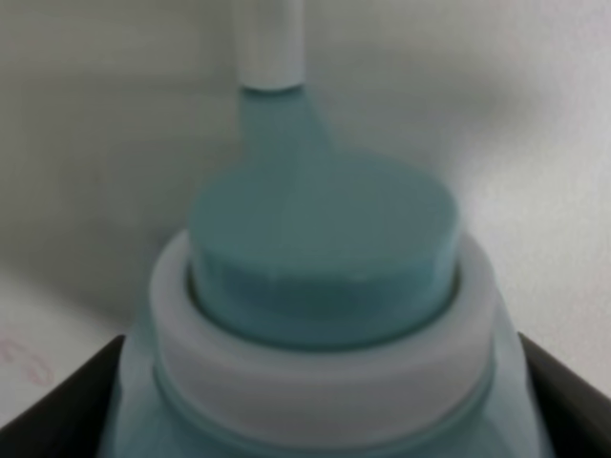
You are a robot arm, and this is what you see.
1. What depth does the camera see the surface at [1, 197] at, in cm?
11.4 cm
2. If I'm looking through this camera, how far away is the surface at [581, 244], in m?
0.120 m
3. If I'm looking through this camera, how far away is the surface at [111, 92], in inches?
4.1 in
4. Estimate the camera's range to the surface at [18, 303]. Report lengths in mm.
127 mm
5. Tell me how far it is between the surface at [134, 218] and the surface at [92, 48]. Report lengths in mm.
33 mm
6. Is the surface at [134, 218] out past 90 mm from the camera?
yes
